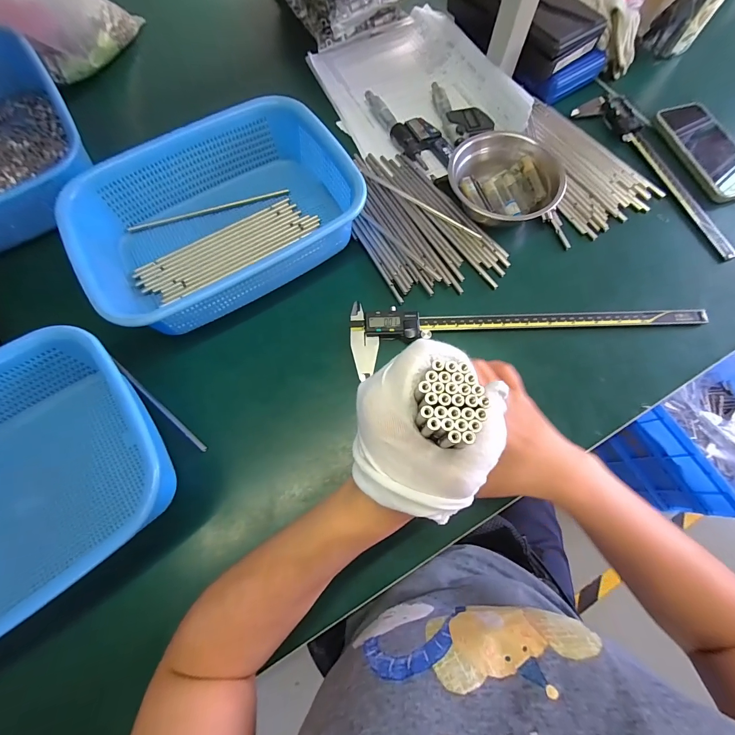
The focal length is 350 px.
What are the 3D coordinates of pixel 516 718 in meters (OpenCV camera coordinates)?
(0.073, 0.172, 0.171)

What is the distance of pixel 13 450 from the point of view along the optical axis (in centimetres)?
36.7

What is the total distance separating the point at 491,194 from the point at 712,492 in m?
0.829

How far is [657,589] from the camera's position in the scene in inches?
10.22

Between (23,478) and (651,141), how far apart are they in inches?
33.94

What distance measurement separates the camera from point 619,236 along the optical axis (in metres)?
0.421

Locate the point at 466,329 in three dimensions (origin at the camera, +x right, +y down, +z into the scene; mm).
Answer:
(107, -41, 379)

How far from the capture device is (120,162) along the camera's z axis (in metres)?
0.379

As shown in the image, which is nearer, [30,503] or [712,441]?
[30,503]

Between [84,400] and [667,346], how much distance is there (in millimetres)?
634

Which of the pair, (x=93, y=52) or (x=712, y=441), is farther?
(x=712, y=441)

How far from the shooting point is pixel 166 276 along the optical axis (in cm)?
40.0

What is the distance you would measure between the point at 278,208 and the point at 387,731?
0.468 meters

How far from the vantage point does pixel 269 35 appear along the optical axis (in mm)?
590

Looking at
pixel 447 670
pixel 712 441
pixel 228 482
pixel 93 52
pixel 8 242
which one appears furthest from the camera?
pixel 712 441

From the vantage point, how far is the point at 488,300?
39.7 centimetres

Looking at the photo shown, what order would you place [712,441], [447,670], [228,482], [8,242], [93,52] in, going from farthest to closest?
[712,441], [93,52], [8,242], [228,482], [447,670]

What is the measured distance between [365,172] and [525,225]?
0.212 metres

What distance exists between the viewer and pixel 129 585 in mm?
325

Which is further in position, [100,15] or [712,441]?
[712,441]

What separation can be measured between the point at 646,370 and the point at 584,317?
8.5 centimetres

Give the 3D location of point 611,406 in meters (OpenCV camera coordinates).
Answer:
(0.253, 0.040, 0.361)

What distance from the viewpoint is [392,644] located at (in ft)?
0.685
